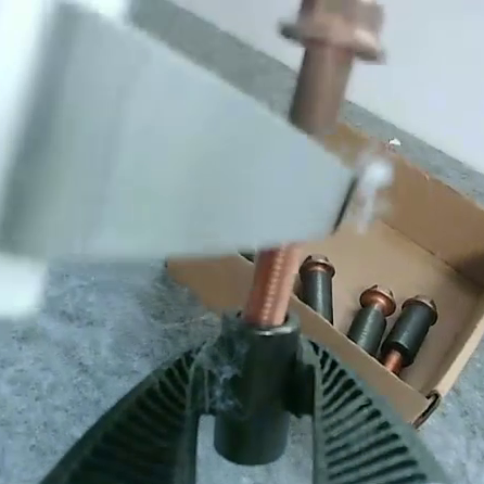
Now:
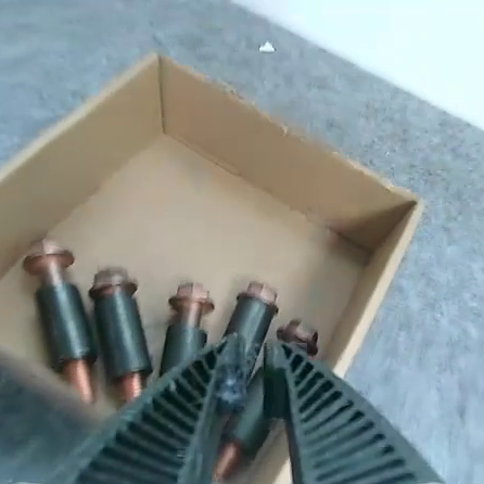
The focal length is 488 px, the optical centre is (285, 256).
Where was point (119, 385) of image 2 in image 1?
hidden
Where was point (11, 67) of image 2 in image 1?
hidden
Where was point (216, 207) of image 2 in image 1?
[360, 235]
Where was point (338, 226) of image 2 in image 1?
[457, 263]
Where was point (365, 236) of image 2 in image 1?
[480, 271]
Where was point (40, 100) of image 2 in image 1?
hidden
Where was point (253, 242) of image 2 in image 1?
[388, 263]
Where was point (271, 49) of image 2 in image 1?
[397, 145]
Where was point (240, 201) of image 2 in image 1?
[378, 234]
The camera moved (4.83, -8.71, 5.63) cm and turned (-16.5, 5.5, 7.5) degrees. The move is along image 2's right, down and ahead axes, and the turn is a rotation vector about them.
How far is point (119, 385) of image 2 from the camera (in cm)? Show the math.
In image 1: hidden, so can't triangulate
Estimated depth: about 19.7 cm
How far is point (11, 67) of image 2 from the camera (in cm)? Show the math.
In image 1: hidden, so can't triangulate
Estimated depth: about 28.3 cm
